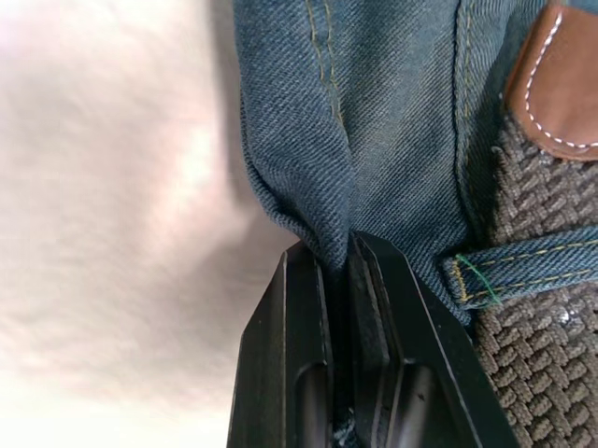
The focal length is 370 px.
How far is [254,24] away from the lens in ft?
0.24

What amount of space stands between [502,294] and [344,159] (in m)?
0.06

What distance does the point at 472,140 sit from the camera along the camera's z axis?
0.10 m

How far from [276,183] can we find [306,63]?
2.6 centimetres

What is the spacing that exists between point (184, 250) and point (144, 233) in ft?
0.04

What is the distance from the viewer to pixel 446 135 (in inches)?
3.93

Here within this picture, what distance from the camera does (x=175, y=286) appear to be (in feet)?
0.36

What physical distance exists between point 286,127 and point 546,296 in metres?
0.08

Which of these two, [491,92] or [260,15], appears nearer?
[260,15]

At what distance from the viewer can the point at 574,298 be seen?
9.2cm

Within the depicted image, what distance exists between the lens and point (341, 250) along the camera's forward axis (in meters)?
0.07

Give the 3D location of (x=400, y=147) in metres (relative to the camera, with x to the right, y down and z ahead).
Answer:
(0.027, -0.020, 0.099)

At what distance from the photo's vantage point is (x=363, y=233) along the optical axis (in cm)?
8.1

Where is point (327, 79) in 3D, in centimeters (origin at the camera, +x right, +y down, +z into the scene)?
(0.6, -3.1, 8.1)

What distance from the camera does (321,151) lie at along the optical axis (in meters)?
0.08

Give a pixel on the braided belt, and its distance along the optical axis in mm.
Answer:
[533,201], 95 mm

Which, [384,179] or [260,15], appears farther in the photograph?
[384,179]
